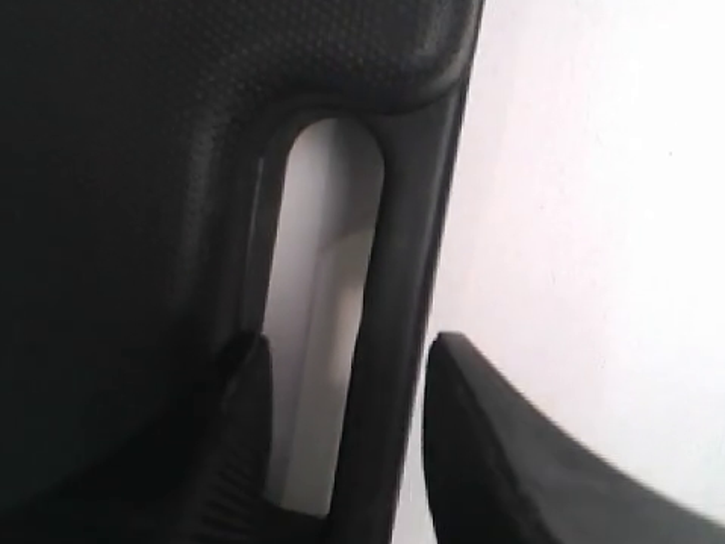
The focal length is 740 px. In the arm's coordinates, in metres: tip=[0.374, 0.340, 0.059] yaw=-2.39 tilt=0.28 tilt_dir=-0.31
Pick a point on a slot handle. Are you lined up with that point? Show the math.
Slot handle: at (327, 308)
Going straight down, the gripper lands at: (364, 365)
Gap right in the picture ≈ -0.012 m
Gap up in the picture ≈ 0.002 m
Picture right, in the arm's axes = (cos(yaw), sin(yaw)) = (cos(-2.39), sin(-2.39)) = (-0.731, -0.683)
Picture up, in the arm's axes = (-sin(yaw), cos(yaw)) = (0.683, -0.731)
Move = gap right · picture right + gap up · picture up = -0.012 · (-0.731, -0.683) + 0.002 · (0.683, -0.731) = (0.010, 0.007) m
Target = tip + move = (0.374, 0.340) + (0.010, 0.007) = (0.384, 0.347) m
Length of the move = √(0.010² + 0.007²) = 0.012 m
Lined up (within 0.02 m)? 0.012 < 0.02, so yes
